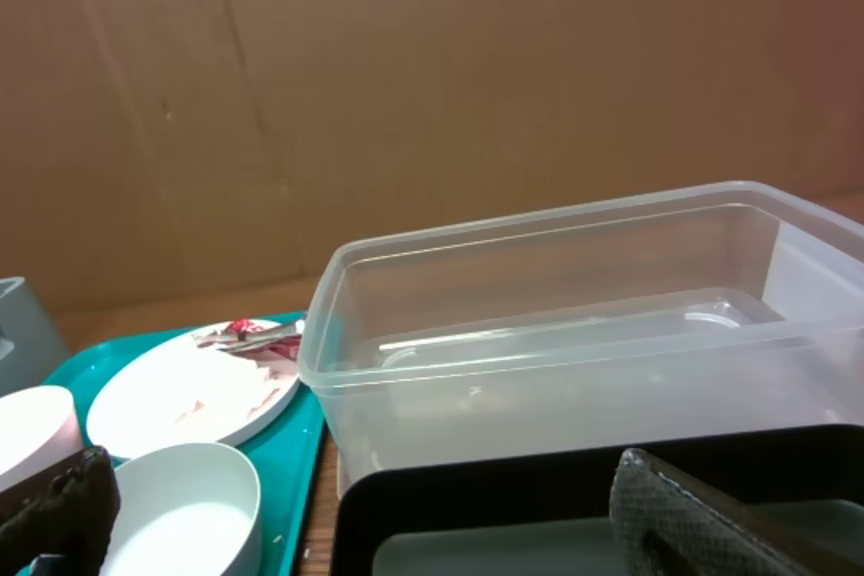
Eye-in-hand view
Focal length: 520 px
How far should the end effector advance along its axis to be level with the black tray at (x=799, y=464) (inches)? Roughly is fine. Around 5 in forward.
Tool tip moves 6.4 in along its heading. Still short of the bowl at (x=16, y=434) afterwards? yes
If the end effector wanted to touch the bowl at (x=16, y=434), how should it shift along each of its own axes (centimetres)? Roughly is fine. Measured from the fingertips in the gripper frame, the bowl at (x=16, y=434) lies 28 cm to the left, 21 cm down and 26 cm forward.
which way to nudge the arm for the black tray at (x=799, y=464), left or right Hmm, right.
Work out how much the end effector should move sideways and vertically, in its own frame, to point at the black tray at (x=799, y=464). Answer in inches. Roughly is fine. Go 8 in to the right and 4 in down.
